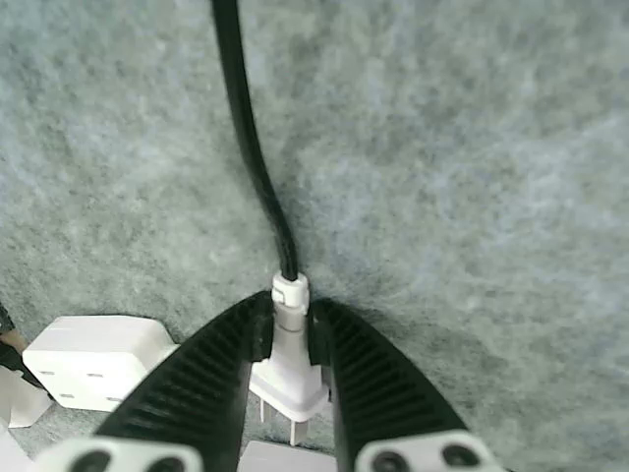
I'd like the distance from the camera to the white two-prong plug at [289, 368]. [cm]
roughly 11.7 centimeters
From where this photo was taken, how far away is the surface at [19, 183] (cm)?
roughly 12.9 centimeters
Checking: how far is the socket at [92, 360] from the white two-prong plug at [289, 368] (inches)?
roughly 2.5 inches
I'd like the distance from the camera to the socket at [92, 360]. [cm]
roughly 13.5 centimeters
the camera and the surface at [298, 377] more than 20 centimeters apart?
nope
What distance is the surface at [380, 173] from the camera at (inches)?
roughly 3.2 inches
